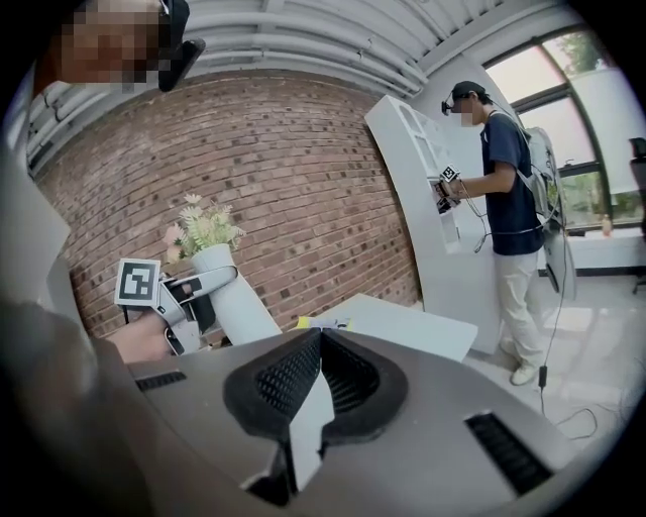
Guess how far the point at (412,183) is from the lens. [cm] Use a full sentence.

The point at (412,183) lies at roughly 85.1 cm from the camera.

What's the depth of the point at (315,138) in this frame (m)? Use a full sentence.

The point at (315,138) has a depth from the camera of 0.790 m.

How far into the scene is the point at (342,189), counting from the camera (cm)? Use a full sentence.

The estimated depth of the point at (342,189) from the camera is 85.7 cm.

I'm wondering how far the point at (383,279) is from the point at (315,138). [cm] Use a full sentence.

Taking depth into account, the point at (315,138) and the point at (383,279) are 99.4 cm apart.

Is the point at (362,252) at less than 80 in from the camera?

yes

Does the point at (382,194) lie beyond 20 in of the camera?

yes

